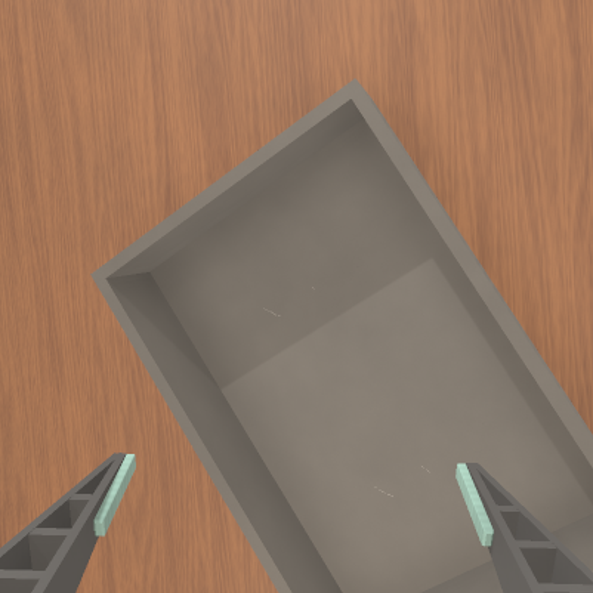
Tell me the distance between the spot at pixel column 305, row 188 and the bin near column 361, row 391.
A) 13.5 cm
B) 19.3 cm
A) 13.5 cm
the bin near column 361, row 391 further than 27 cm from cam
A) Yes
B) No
A) Yes
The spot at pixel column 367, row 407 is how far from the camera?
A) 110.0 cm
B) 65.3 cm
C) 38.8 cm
C) 38.8 cm
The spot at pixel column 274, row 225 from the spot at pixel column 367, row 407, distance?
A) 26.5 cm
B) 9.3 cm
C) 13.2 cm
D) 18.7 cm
C) 13.2 cm
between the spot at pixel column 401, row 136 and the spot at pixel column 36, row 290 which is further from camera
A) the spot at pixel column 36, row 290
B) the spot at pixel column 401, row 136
A) the spot at pixel column 36, row 290
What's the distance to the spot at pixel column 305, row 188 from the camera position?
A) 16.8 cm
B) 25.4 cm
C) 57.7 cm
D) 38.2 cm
D) 38.2 cm
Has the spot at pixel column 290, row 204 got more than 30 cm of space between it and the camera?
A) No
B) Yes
B) Yes
